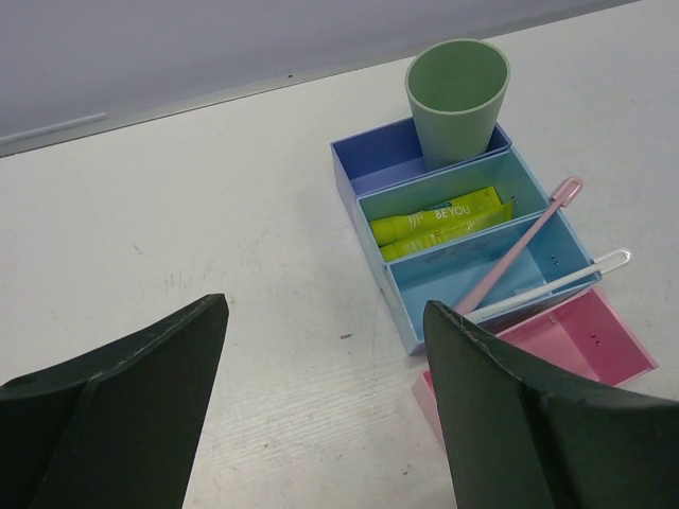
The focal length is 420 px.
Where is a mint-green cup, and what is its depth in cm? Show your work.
Position in the image: (456, 95)
Edges: (447, 40), (478, 155)
Apparent span = sqrt((478 - 447)**2 + (155 - 40)**2) = 119 px
Real span ~ 10.7 cm
Distance = focal length * real span / apparent span = 420 * 10.7 / 119 = 37.8 cm
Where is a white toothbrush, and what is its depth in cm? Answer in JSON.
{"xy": [552, 284], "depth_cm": 35.7}
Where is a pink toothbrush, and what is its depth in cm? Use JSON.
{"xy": [520, 246], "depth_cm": 37.6}
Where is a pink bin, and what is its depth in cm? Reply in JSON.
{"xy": [573, 339], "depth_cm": 39.2}
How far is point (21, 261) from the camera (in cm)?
47.3
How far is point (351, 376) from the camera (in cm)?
39.7
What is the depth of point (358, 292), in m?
0.433
